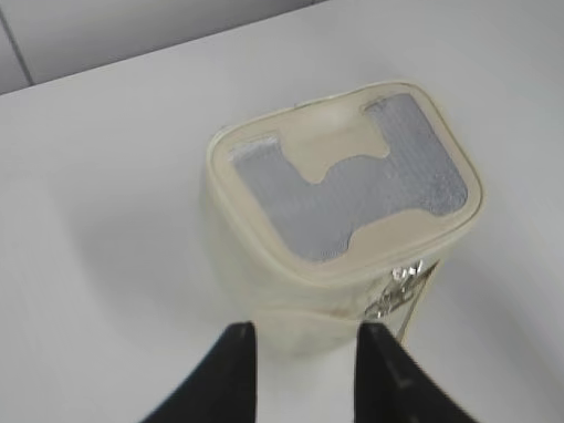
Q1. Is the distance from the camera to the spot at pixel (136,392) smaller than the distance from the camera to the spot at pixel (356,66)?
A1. yes

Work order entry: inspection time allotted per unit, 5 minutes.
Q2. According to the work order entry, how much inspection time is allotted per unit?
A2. 5 minutes

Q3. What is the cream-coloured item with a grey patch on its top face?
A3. It is a box-like object with rounded corners, although its exact purpose is not clear.

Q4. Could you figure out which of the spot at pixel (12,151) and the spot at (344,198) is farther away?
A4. the spot at pixel (12,151)

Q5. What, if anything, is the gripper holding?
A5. The gripper does not appear to be holding anything.

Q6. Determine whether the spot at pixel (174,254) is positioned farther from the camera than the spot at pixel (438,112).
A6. yes

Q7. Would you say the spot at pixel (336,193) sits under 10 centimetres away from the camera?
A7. no

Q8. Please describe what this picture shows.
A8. The picture shows a cream, box-like object with a grey patterned top resting on a pale surface, with two dark gripper fingers at the lower edge.

